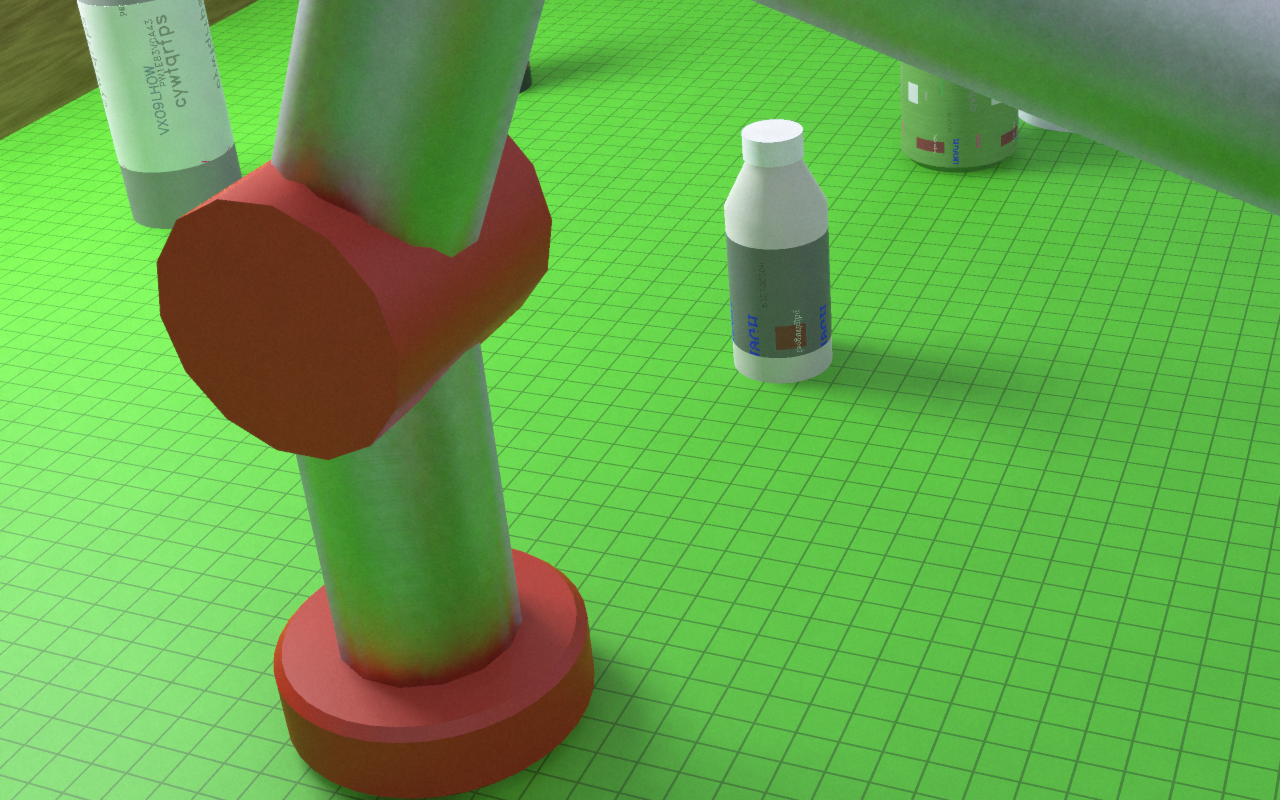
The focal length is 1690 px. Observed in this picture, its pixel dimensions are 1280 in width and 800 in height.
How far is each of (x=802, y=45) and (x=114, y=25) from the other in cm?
53.0

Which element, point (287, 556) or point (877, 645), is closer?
point (877, 645)

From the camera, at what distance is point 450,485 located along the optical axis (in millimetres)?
593

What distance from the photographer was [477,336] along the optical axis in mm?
578

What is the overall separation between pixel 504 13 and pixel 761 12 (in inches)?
37.07

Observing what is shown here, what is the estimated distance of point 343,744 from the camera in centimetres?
61.7

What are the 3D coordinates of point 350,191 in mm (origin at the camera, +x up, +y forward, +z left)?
(64, 520, 89)

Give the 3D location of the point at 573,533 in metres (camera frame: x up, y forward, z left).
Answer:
(-0.061, 0.768, 0.030)

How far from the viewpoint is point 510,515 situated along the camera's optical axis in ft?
2.577

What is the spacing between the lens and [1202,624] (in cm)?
67.6

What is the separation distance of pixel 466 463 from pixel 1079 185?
1.913ft

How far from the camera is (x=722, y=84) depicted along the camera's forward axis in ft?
4.123

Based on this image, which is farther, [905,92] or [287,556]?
[905,92]

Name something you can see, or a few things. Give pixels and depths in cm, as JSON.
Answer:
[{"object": "bottle", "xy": [778, 259], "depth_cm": 83.3}]

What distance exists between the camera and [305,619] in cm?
67.1

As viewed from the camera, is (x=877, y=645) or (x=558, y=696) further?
(x=877, y=645)

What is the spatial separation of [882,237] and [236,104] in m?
0.564

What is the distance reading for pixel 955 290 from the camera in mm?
941
